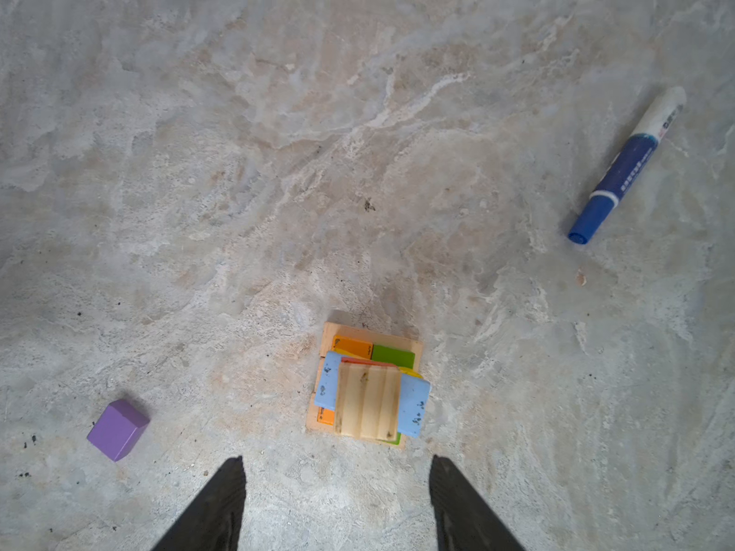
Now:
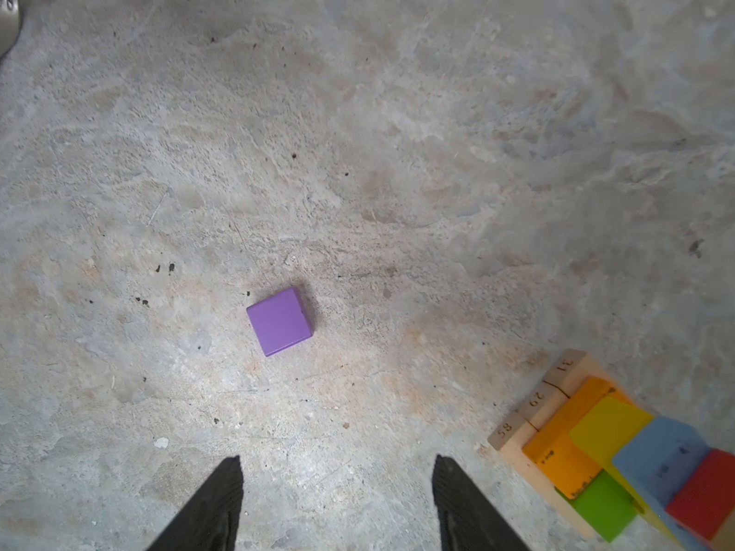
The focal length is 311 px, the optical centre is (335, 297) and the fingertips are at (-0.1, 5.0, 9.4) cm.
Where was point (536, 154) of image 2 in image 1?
[233, 214]
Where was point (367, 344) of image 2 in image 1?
[190, 406]
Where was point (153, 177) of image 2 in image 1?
out of view
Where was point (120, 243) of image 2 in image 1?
out of view
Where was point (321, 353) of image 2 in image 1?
[162, 432]
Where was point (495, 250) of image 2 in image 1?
[241, 289]
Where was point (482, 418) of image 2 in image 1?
[295, 407]
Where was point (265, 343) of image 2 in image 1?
[109, 453]
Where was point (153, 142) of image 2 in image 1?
out of view
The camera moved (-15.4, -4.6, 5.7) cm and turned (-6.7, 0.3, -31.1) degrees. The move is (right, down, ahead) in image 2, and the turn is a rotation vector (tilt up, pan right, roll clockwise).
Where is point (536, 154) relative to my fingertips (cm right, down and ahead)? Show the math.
Same point in image 1: (233, 214)
Lens distortion: small
Corrected for the turn = (233, 214) rotated by (6.7, -0.3, 31.1) degrees = (297, 131)
Disparity in x = 297 - 536 = -239 px
Pixels from centre = 297 - 335 = -38 px
Depth = (focal length × move right - pixels from centre × move ahead) / disparity = (311 × (-15.4) - (-38) × 5.7) / (-239) = (-4789.4 - (-216.6)) / (-239) = -4572.8 / (-239) = 19.1 cm
Right of the camera ≈ 12.4 cm
Down from the camera ≈ -8.3 cm
Offset = (right, down, depth) - fingertips = (12.4, -8.3, 19.1) - (-0.1, 5.0, 9.4) = (12.5, -13.3, 9.7) cm
Is that point where the fingertips would close? no
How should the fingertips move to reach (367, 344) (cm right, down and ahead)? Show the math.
Same point in image 1: (190, 406)
Lens distortion: small
Corrected for the turn = (190, 406) rotated by (6.7, -0.3, 31.1) degrees = (165, 280)
Disparity in x = 165 - 367 = -202 px
Pixels from centre = 165 - 335 = -170 px
Depth = (focal length × move right - pixels from centre × move ahead) / disparity = (311 × (-15.4) - (-170) × 5.7) / (-202) = (-4789.4 - (-969)) / (-202) = -3820.4 / (-202) = 18.9 cm
Right of the camera ≈ 2.0 cm
Down from the camera ≈ 2.6 cm
Offset = (right, down, depth) - fingertips = (2.0, 2.6, 18.9) - (-0.1, 5.0, 9.4) = (2.1, -2.4, 9.5) cm
Is that point where the fingertips would close? no
